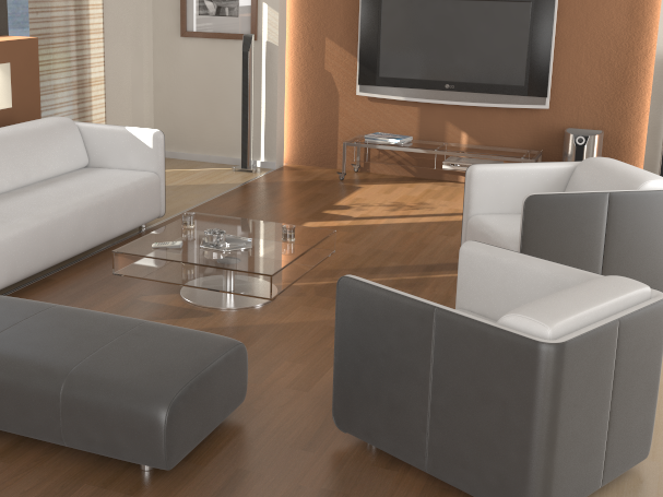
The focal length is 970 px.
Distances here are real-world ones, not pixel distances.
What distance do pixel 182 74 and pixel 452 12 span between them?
8.05 ft

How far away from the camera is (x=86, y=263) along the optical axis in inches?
224

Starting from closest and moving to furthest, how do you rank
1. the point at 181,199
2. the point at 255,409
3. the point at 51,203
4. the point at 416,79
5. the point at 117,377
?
the point at 117,377, the point at 255,409, the point at 51,203, the point at 181,199, the point at 416,79

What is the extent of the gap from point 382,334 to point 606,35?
4881mm

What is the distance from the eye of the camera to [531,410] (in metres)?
3.04

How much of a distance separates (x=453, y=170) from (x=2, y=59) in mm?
3522

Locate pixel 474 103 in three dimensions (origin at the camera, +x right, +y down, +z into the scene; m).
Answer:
(1.16, -1.18, 7.88)

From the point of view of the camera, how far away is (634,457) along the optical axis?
350cm

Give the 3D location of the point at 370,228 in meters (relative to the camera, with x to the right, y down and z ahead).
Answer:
(0.27, -0.14, 6.65)

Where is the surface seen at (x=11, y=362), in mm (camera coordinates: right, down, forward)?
(-1163, 413, 3487)

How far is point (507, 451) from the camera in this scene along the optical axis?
3136mm

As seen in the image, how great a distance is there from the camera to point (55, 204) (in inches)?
215

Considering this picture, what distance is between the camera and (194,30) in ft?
27.5

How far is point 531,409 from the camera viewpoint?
304cm

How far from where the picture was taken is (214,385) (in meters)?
3.57

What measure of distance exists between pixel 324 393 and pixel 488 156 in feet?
12.9

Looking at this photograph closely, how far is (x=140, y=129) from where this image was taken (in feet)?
21.0

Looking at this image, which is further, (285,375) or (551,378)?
(285,375)

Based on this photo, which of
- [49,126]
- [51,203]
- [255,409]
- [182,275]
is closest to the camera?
[255,409]

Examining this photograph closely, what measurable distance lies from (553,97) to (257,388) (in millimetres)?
4522

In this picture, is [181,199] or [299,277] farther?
[181,199]

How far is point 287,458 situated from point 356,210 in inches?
147

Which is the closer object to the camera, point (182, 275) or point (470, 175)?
point (182, 275)
